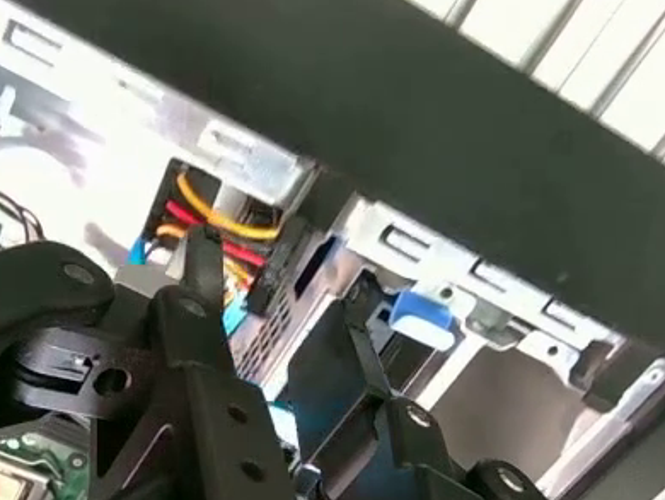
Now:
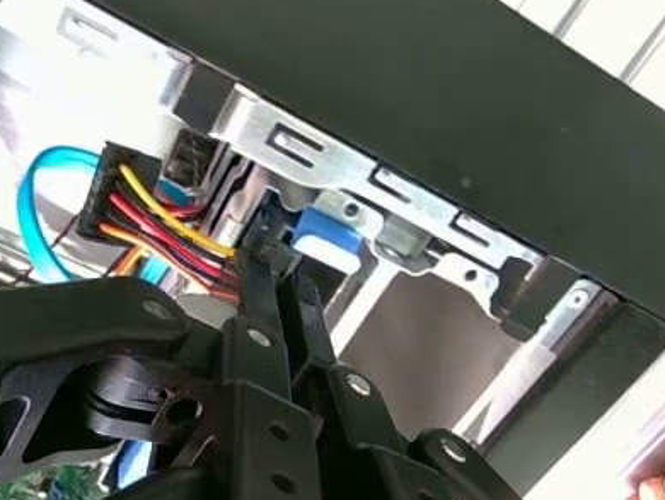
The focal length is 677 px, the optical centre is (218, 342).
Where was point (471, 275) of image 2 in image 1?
[553, 351]
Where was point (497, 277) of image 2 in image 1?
[578, 353]
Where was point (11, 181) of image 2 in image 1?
[82, 222]
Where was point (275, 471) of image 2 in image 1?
on the gripper
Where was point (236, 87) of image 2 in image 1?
[354, 191]
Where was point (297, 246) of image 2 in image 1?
[396, 326]
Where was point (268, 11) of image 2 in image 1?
[393, 131]
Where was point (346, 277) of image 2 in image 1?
[435, 350]
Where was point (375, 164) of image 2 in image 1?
[477, 259]
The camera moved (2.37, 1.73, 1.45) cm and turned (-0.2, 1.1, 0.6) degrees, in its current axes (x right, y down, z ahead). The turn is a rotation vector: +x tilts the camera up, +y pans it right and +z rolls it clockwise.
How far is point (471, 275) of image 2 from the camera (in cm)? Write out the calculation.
In image 1: (553, 351)
Lens distortion: small
With the camera's turn undone = (553, 351) rotated by (0.2, -1.1, -0.6) degrees = (537, 345)
Shift in y = 345 - 275 = 70 px
Pixels from centre = 345 - 342 = 3 px
Depth = (focal length · move down - pixels from centre · move ahead) / shift = (677 · 1.73 - 3 · 1.45) / 70 = (1171.21 - 4.35) / 70 = 1166.86 / 70 = 16.7 cm
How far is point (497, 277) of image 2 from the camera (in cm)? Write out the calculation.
In image 1: (578, 353)
Lens distortion: small
With the camera's turn undone = (578, 353) rotated by (0.2, -1.1, -0.6) degrees = (562, 347)
Shift in y = 347 - 277 = 70 px
Pixels from centre = 347 - 342 = 5 px
Depth = (focal length · move down - pixels from centre · move ahead) / shift = (677 · 1.73 - 5 · 1.45) / 70 = (1171.21 - 7.25) / 70 = 1163.96 / 70 = 16.6 cm
